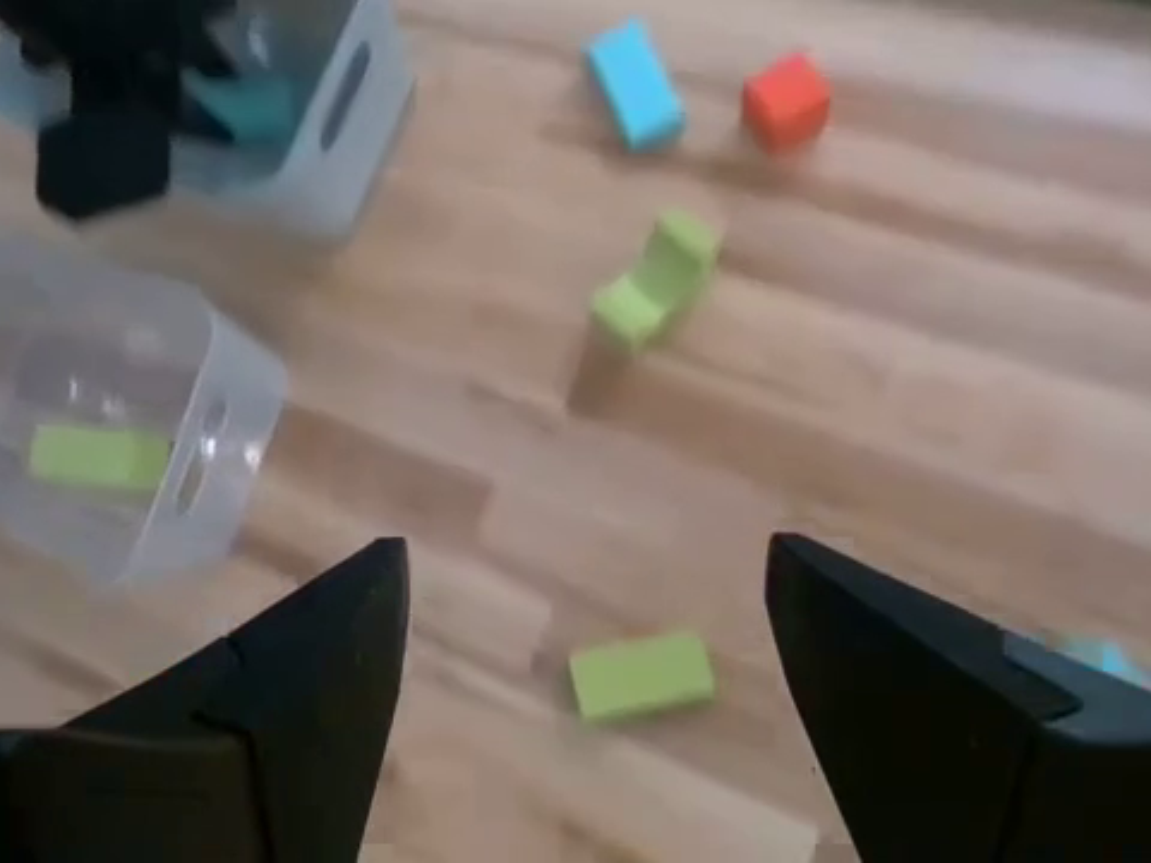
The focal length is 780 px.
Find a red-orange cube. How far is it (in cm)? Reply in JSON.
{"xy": [787, 87], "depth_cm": 36.2}
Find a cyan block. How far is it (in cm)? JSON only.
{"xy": [622, 56], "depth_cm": 39.8}
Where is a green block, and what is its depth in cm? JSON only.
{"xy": [643, 674], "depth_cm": 34.8}
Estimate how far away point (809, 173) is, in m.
0.383
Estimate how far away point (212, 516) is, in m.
0.389
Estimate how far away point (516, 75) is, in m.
0.426
